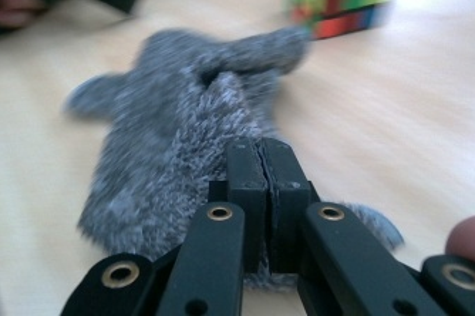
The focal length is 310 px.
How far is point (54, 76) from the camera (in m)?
0.25
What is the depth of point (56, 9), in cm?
32.9
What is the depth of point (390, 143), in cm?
17.7
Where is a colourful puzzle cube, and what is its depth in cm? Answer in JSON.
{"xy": [337, 2], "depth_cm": 23.0}
